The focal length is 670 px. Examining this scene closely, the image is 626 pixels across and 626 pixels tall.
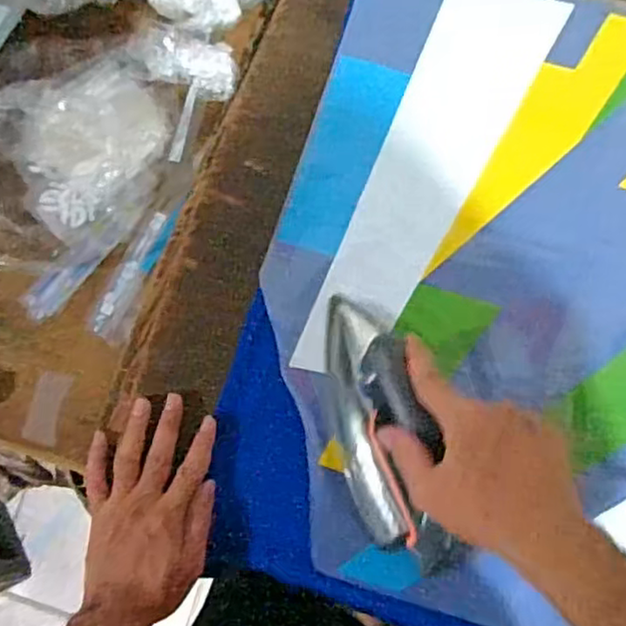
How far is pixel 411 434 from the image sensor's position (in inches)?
17.79

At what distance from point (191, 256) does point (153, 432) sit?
0.528 feet

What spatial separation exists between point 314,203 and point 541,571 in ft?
1.19

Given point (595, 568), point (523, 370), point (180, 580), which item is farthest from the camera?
point (523, 370)

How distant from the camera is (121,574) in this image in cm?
48.1

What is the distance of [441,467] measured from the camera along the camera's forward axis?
1.372 feet

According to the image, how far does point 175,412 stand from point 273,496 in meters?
0.11

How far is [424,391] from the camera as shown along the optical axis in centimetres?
45.0

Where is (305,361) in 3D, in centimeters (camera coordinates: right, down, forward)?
(-0.9, 4.4, 56.8)

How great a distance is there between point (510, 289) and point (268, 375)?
0.22m

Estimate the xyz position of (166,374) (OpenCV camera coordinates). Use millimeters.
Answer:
(-129, 56, 571)

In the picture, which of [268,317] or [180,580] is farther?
[268,317]

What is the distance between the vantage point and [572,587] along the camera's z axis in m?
0.35

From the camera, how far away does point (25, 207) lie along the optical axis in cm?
62.8

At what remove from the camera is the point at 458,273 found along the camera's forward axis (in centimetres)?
60.0

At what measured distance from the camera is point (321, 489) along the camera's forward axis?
54.0 centimetres

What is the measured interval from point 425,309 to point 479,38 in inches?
10.64

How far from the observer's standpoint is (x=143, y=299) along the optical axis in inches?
23.91

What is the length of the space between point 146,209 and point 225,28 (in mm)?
202

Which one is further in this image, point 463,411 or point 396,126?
point 396,126

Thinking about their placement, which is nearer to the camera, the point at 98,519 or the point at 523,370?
the point at 98,519

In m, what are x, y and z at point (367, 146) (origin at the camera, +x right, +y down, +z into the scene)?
(0.046, -0.148, 0.631)

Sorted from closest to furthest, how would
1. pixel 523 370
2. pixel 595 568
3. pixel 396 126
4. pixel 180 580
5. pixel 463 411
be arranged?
pixel 595 568, pixel 463 411, pixel 180 580, pixel 523 370, pixel 396 126
